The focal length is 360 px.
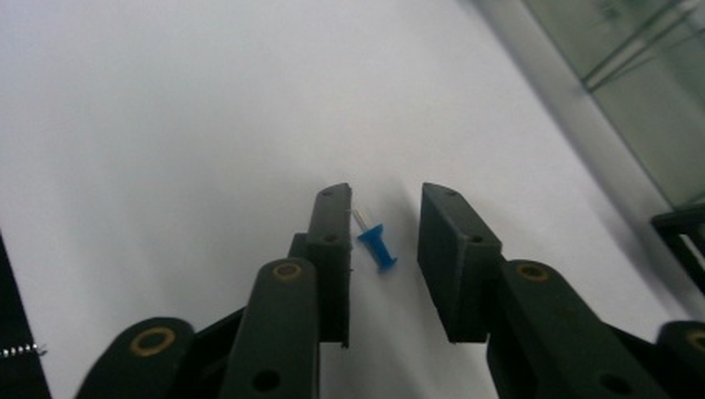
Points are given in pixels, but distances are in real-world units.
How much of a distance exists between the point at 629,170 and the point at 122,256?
6.77 inches

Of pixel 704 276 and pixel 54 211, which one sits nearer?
pixel 704 276

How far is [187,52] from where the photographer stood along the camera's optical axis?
0.444ft

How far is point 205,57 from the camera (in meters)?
0.14

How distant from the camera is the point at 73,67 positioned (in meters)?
0.14

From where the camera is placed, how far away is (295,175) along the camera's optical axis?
125mm

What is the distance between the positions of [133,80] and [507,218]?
0.470ft

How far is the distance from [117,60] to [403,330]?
5.65 inches

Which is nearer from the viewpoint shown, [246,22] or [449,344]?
[449,344]

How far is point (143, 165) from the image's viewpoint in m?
0.13

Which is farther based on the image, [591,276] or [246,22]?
[246,22]

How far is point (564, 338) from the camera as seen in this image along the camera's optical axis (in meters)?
0.05

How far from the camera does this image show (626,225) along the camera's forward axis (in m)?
0.11

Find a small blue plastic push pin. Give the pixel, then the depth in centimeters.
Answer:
(376, 246), 11.4 centimeters

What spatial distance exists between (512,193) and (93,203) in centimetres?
14.5

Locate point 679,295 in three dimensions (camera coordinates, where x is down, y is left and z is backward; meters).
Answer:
(0.029, -0.100, -0.110)

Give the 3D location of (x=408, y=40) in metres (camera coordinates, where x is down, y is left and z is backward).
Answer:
(-0.057, -0.020, -0.130)

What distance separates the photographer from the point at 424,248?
96 millimetres
